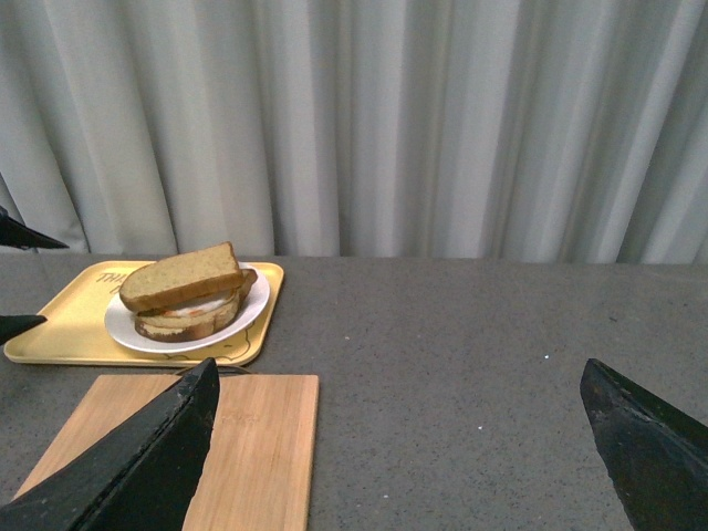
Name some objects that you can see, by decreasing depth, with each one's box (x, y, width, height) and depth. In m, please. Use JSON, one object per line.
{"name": "gray curtain", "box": [0, 0, 708, 263], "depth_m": 0.664}
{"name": "yellow tray", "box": [4, 261, 280, 106], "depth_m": 0.566}
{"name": "white plate", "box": [104, 263, 166, 91], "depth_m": 0.532}
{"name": "sandwich", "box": [119, 242, 139, 101], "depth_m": 0.520}
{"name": "wooden cutting board", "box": [17, 375, 302, 156], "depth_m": 0.366}

